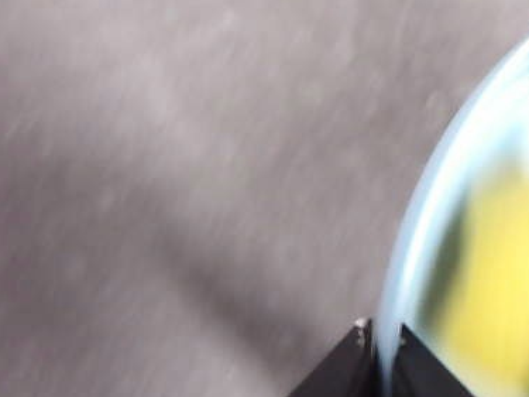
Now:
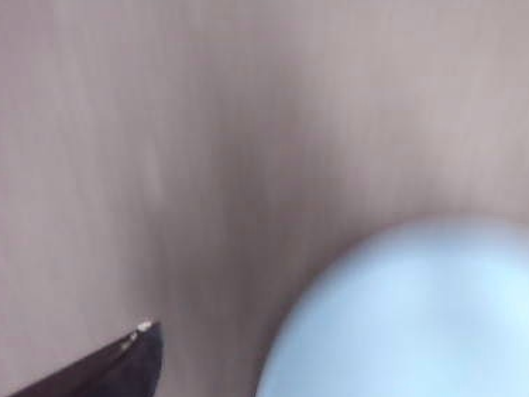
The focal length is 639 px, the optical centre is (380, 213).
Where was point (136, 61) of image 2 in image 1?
out of view
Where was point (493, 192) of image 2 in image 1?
[156, 123]
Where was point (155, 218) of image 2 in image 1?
out of view
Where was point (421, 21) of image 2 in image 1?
out of view
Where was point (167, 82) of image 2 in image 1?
out of view
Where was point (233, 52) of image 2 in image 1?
out of view
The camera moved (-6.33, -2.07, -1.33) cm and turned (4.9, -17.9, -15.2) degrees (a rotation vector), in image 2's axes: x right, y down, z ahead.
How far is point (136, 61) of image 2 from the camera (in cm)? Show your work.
Match in image 1: out of view, so can't triangulate
Estimated depth ≈ 39.8 cm
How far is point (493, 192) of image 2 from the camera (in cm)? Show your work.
Match in image 1: (156, 123)
Lens distortion: small
Corrected for the turn = (156, 123) rotated by (-4.9, 17.9, 15.2) degrees = (385, 155)
Disparity in x = 385 − 493 = -108 px
Pixels from centre = 385 − 380 = 5 px
Depth = (focal length × move right − pixels from centre × move ahead) ÷ disparity = (639 × (-6.33) − 5 × (-1.33)) ÷ (-108) = (-4044.87 − (-6.65)) ÷ (-108) = -4038.22 ÷ (-108) = 37.4 cm
